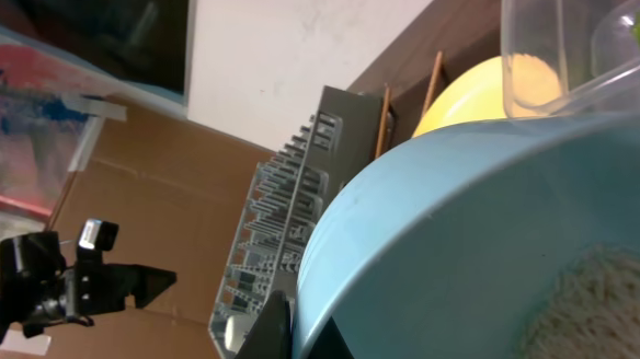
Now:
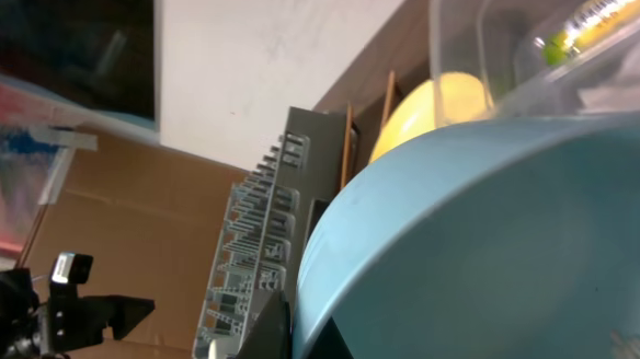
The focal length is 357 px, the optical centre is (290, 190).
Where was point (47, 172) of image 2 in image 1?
[77, 140]
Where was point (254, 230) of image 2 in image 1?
[278, 210]
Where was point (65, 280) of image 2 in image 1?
[91, 246]
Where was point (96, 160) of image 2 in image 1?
[125, 131]
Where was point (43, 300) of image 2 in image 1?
[70, 264]
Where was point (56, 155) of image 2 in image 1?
[86, 124]
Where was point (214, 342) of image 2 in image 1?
[231, 318]
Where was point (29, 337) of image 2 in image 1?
[55, 298]
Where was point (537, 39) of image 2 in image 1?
[623, 18]
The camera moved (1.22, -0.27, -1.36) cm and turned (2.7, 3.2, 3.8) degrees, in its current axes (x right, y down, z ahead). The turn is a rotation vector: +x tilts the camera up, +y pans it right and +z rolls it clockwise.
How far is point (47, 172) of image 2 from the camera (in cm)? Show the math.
Match in image 1: (77, 140)
Lens distortion: small
Corrected for the turn = (77, 140) rotated by (-2.7, -3.2, -3.8) degrees = (48, 171)
Shift in x = 48 - 47 = 1 px, too small to triangulate
Depth ≈ 104.7 cm
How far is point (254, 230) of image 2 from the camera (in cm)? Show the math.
Match in image 1: (278, 210)
Lens distortion: small
Corrected for the turn = (278, 210) rotated by (-2.7, -3.2, -3.8) degrees = (260, 228)
Shift in x = 260 - 254 = 6 px, too small to triangulate
Depth ≈ 68.6 cm
